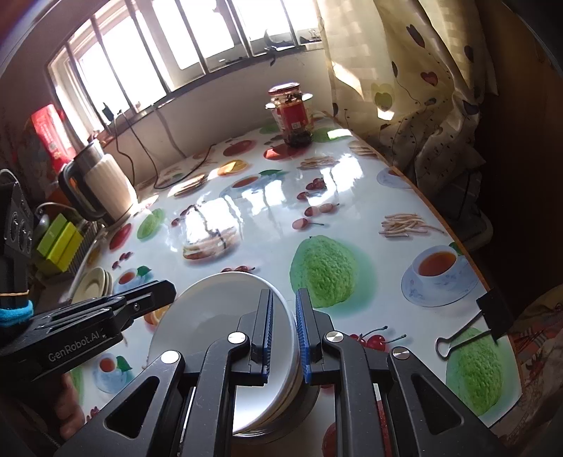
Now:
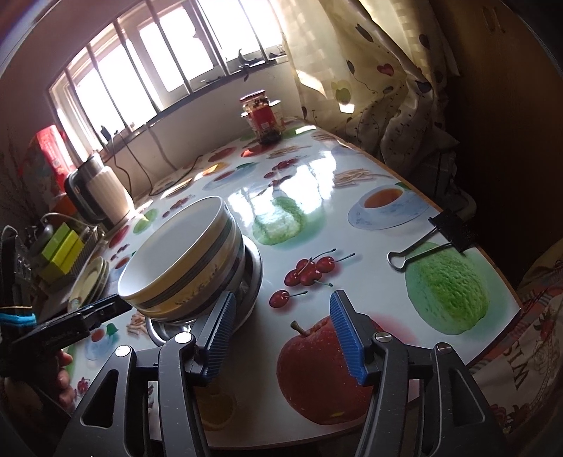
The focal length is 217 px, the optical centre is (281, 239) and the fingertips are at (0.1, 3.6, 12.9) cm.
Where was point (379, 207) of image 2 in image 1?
[433, 276]
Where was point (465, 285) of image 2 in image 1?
[490, 375]
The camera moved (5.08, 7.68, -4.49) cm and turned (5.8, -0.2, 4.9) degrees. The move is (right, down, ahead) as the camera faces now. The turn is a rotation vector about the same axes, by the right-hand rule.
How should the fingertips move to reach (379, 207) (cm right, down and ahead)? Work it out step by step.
Same point in image 1: (433, 276)
Lens distortion: too large to triangulate
Depth by eye ≈ 21.8 cm
Right of the camera ≈ 10.7 cm
Down from the camera ≈ -3.5 cm
Offset = (right, down, depth) - fingertips = (10.7, -3.5, 21.8) - (0.1, 3.6, 12.9) = (10.6, -7.1, 8.9) cm
Would the fingertips close on that exact spot? no
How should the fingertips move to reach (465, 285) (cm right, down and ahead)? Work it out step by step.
Same point in image 1: (490, 375)
Lens distortion: too large to triangulate
Depth by eye ≈ 12.1 cm
Right of the camera ≈ 14.4 cm
Down from the camera ≈ 3.6 cm
Offset = (right, down, depth) - fingertips = (14.4, 3.6, 12.1) - (0.1, 3.6, 12.9) = (14.3, 0.0, -0.8) cm
Would the fingertips close on that exact spot? no
